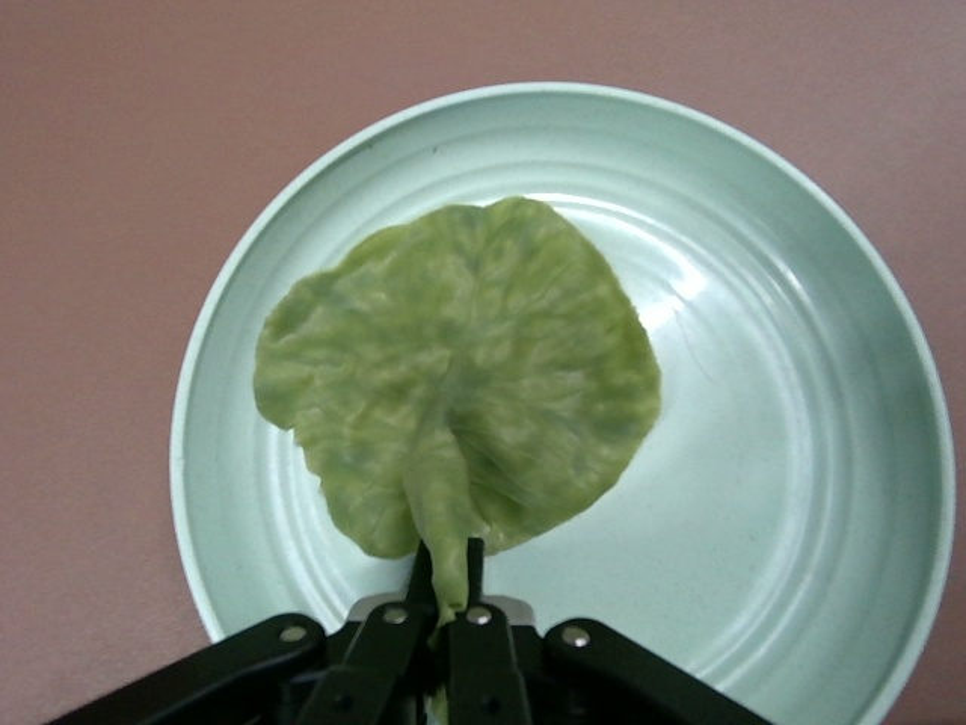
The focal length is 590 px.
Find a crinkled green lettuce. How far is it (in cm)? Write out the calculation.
Position in the image: (461, 376)
Edges: (324, 491), (606, 261)
Size in the image = sqrt((606 - 324)^2 + (491 - 261)^2) = 364 px
Real size ≈ 10.1 cm
Depth = focal length * real size / size in the image = 590 * 10.1 / 364 = 16.4 cm
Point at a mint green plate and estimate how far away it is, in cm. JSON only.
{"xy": [770, 542], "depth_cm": 15.7}
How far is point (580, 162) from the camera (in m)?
0.178
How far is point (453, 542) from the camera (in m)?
0.137
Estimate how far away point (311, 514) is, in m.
0.159
